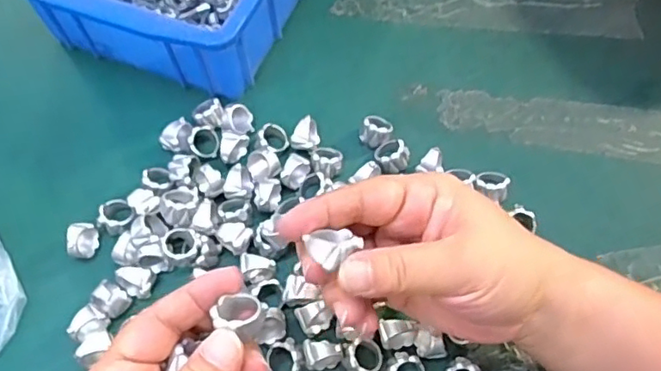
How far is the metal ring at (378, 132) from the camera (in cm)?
39.0
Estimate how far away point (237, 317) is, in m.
0.238
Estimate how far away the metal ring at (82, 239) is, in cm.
35.6
